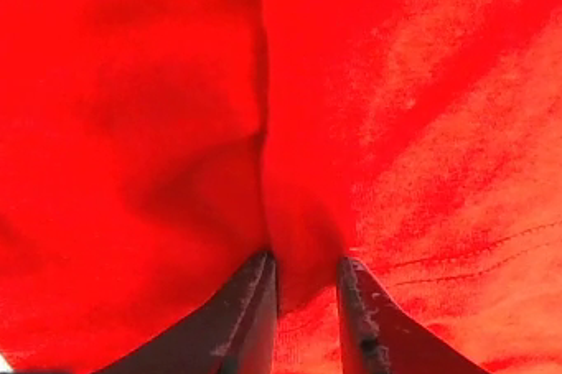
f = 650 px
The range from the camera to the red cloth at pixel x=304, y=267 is 5.9 in.
